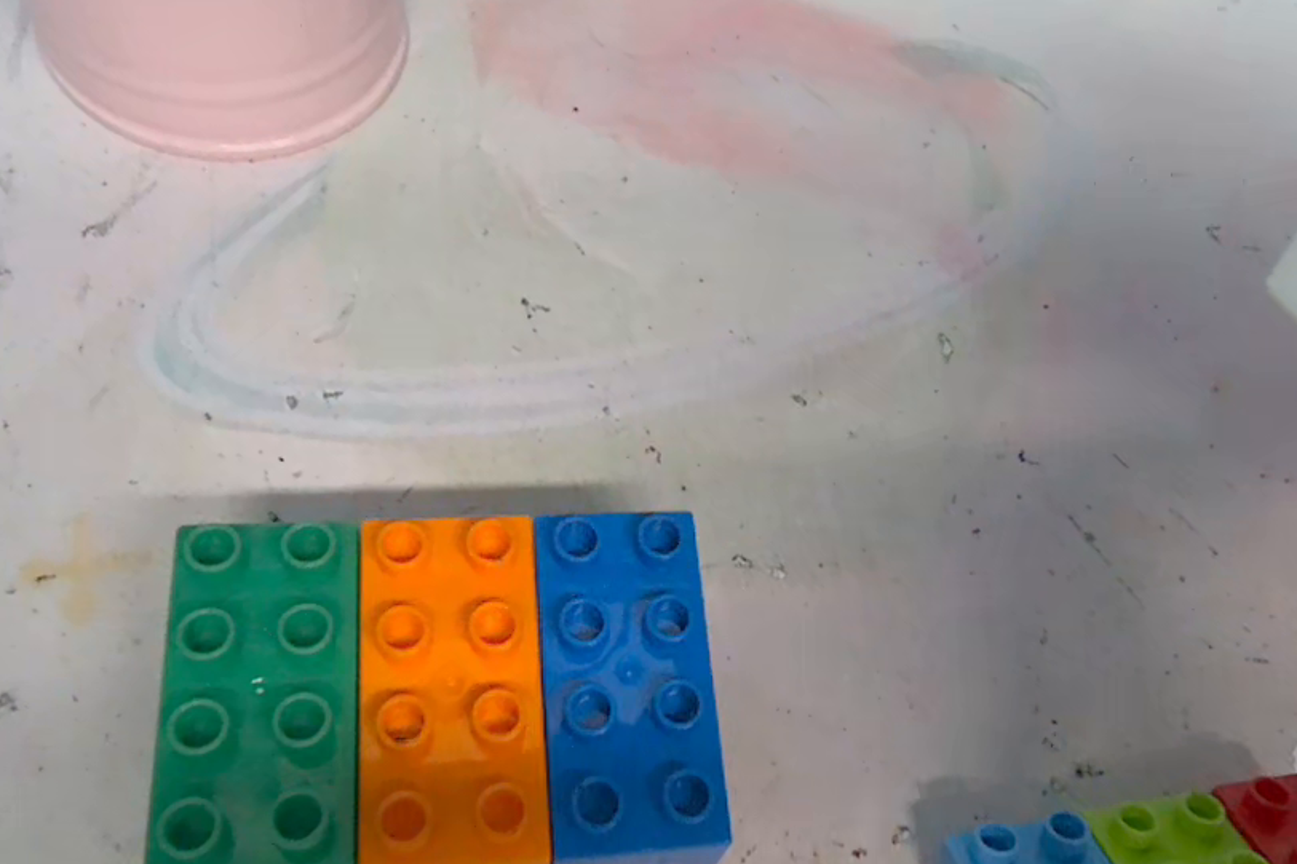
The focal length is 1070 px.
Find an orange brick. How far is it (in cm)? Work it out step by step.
Position in the image: (454, 660)
Edge pixels: (362, 712), (542, 707)
Size in the image = sqrt((542 - 362)^2 + (712 - 707)^2) = 180 px
Actual size: about 3.1 cm
Depth = focal length * actual size / size in the image = 1070 * 3.1 / 180 = 18.4 cm
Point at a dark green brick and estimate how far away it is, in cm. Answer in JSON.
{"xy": [251, 773], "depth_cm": 18.2}
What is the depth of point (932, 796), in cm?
24.5
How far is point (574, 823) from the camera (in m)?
0.187
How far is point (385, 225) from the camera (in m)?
0.280
